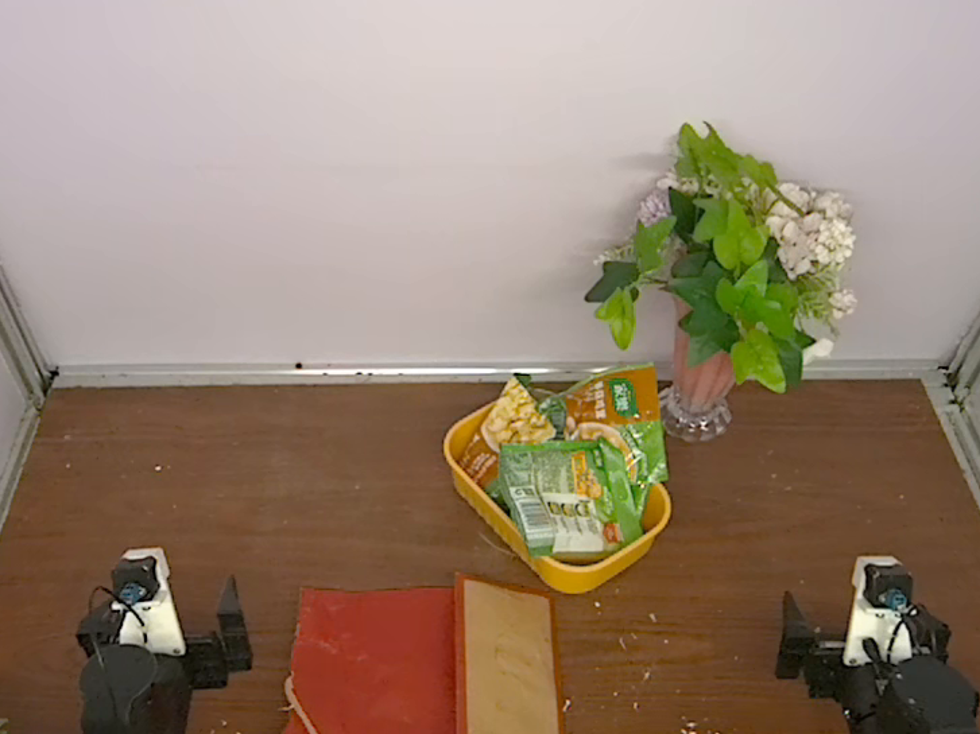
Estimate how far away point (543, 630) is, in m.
0.99
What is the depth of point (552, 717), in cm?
93.1
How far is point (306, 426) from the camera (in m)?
1.19
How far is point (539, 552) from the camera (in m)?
0.98
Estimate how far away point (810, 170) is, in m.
1.02
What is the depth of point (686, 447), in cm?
116.8
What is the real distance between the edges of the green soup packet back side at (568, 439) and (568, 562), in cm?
13.1
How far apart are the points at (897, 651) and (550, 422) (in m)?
0.42
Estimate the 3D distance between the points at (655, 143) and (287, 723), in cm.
68.7
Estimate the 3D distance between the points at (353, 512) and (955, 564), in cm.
66.3
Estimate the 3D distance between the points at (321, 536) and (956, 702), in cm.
64.1
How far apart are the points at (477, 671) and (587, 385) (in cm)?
34.2
